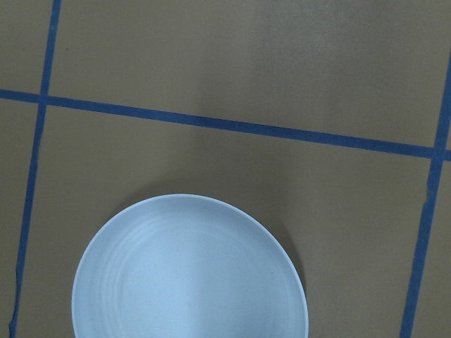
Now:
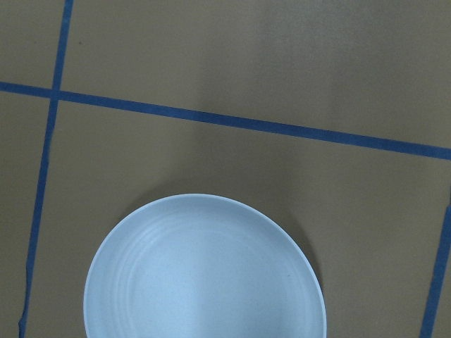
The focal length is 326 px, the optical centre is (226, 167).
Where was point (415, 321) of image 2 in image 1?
[396, 316]
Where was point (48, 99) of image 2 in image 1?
[37, 104]
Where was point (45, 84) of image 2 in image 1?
[33, 89]
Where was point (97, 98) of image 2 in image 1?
[85, 102]
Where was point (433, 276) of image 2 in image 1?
[412, 272]
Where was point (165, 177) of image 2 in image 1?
[152, 179]
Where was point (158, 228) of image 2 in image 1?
[146, 229]
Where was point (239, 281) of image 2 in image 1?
[225, 280]
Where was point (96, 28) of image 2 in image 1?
[83, 34]
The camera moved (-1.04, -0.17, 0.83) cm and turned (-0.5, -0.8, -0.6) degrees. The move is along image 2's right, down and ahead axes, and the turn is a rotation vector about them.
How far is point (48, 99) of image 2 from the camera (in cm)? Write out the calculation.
In image 1: (37, 104)
Lens distortion: small
With the camera's turn undone = (37, 104) rotated by (0.5, 0.8, 0.6) degrees = (43, 100)
Disparity in x = 43 - 48 = -5 px, too small to triangulate
Depth by eye ~ 34.3 cm
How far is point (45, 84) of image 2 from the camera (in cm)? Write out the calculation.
In image 1: (33, 89)
Lens distortion: small
With the camera's turn undone = (33, 89) rotated by (0.5, 0.8, 0.6) degrees = (40, 85)
Disparity in x = 40 - 45 = -5 px, too small to triangulate
Depth by eye ~ 34.3 cm
